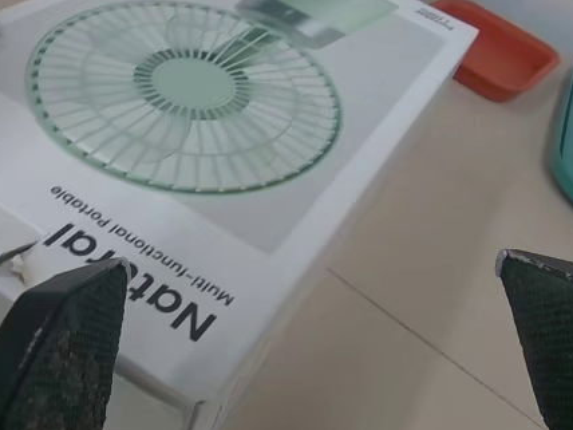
> Taking the spot at column 190, row 223 as the reference, how far behind it is the spot at column 194, row 99 in depth? I need it in cm. Just the number.
3.5
> For this image, determine the depth of the spot at column 263, row 111. I need it in cm. Just the number.
17.9
> Which is nearer in depth, the spot at column 362, row 31 or the spot at column 78, row 164?
spot at column 78, row 164
> How far is the spot at column 178, row 141 from me, looking through this camera? I need it in cm. Just the number.
16.1
> Looking at this photo, what's the depth of the spot at column 205, row 298? I need it in cm. Just the number.
12.6
> Now find how far the spot at column 205, row 298 is from the spot at column 190, row 223. I need it in cm. Just the number.
2.4
